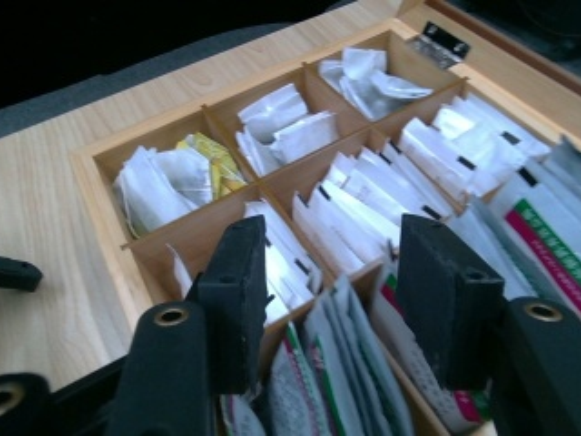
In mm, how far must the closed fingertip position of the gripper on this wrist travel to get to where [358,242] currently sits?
67

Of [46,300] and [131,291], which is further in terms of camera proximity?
[46,300]

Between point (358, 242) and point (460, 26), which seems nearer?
point (358, 242)

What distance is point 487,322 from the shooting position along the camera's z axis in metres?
0.07

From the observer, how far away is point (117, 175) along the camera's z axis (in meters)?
0.23

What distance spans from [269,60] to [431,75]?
0.18 metres

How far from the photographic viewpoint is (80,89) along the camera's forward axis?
40.97 inches

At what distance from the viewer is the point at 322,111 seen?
24.3 centimetres

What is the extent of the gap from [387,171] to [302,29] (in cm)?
27.1

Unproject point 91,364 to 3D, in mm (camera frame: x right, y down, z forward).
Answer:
(-114, 84, 228)

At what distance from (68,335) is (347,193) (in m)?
0.19

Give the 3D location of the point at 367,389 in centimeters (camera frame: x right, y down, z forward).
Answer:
(2.4, 5.4, 12.4)

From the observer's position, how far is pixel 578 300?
5.97 inches

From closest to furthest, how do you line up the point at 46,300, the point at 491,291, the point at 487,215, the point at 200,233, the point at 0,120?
the point at 491,291, the point at 487,215, the point at 200,233, the point at 46,300, the point at 0,120

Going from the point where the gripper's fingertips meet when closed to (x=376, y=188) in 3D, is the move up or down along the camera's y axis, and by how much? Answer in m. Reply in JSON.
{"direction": "up", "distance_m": 0.021}

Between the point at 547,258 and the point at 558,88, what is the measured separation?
100 mm

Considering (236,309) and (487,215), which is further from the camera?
(487,215)

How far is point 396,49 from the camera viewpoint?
26.7 cm

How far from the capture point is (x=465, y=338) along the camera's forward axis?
7.3 centimetres

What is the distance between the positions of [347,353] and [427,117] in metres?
0.16

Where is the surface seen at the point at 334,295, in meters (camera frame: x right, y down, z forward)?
(0.017, 0.029, 0.147)

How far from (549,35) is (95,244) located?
1.54 meters

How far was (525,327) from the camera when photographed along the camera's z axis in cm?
6.2

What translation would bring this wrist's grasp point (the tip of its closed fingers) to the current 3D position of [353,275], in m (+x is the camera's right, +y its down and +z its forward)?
(0.015, 0.018, 0.053)

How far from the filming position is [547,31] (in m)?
1.27

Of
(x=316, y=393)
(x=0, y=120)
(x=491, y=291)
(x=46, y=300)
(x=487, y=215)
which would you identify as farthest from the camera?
(x=0, y=120)

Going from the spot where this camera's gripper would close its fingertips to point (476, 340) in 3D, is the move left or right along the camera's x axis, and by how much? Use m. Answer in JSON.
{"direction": "right", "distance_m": 0.023}
